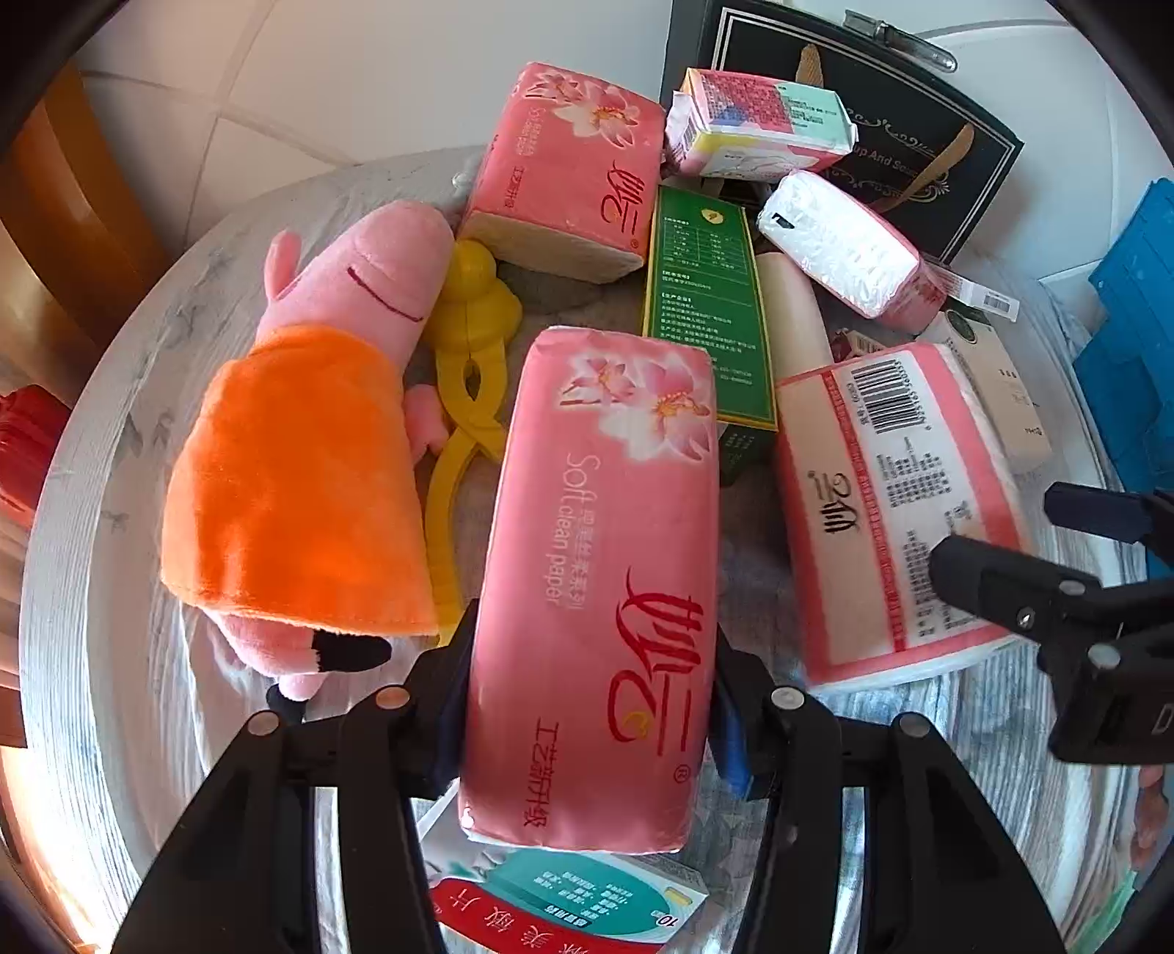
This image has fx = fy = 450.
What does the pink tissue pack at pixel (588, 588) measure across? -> Roughly 1.8 inches.
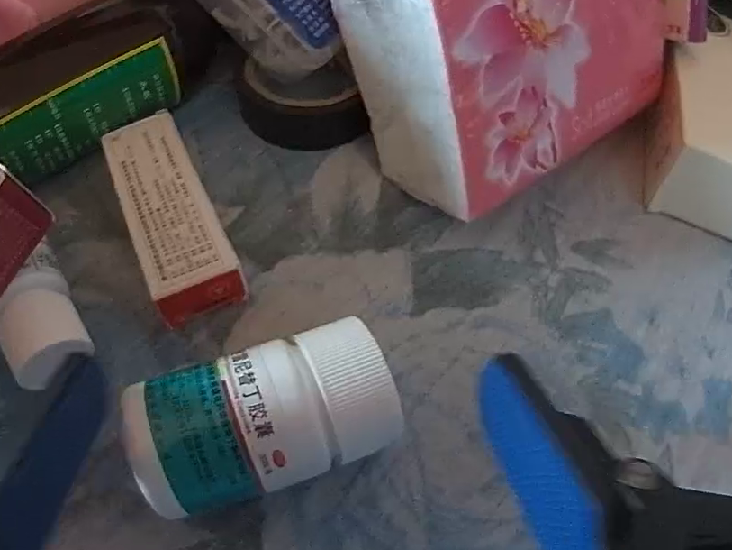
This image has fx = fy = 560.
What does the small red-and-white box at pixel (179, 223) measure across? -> Roughly 1.0 inches.
